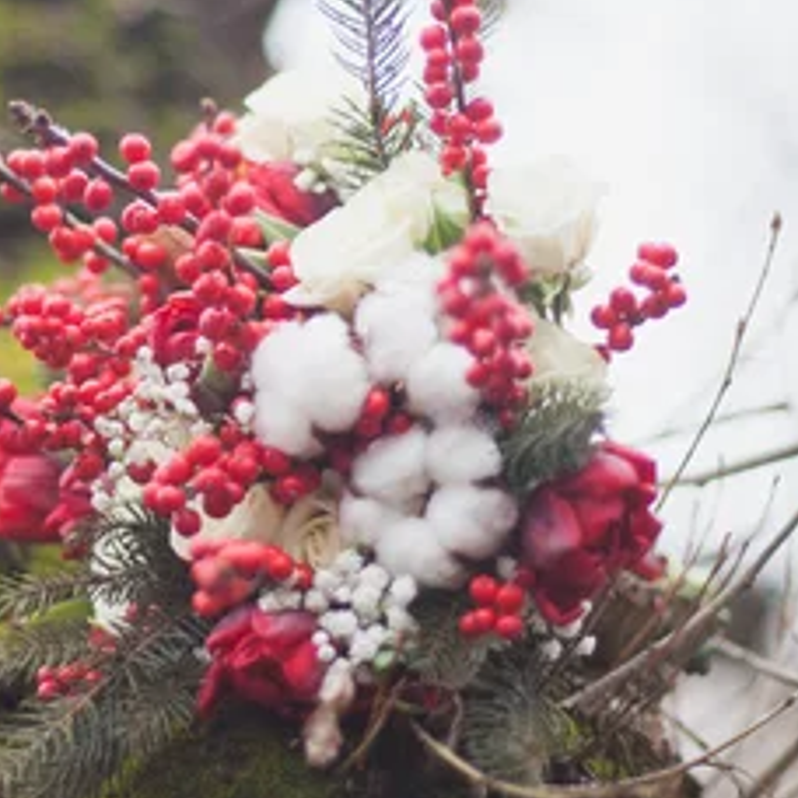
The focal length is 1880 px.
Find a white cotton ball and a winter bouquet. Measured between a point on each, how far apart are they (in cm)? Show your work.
White cotton ball: at (285, 390), depth ≈ 73.0 cm
Winter bouquet: at (285, 386), depth ≈ 73.0 cm
Offset across the image ≈ 0.1 cm
Depth offset = 73.0 - 73.0 = 0.0 cm
Total distance = √(offset across the image² + depth offset²) = √(0.1² + 0.0²) = 0.1 cm
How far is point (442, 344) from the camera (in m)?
0.73
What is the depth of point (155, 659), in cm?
76.6
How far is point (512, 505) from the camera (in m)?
0.72
